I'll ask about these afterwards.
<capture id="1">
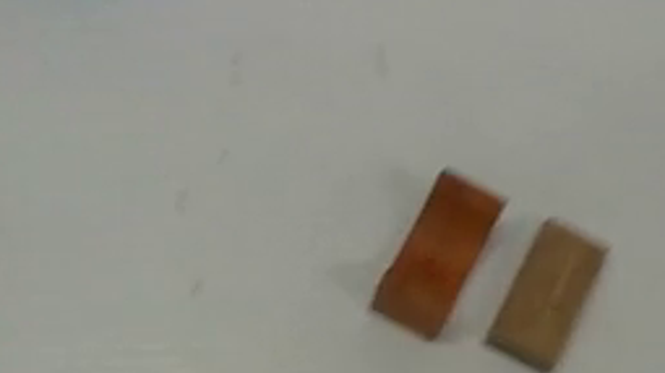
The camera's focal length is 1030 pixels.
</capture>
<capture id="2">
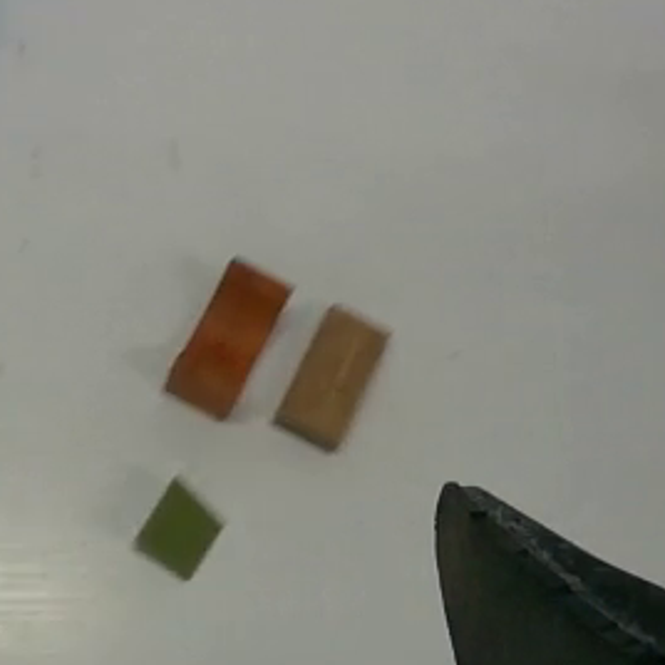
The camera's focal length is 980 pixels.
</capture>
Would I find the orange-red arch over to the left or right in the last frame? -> left
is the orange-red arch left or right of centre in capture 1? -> right
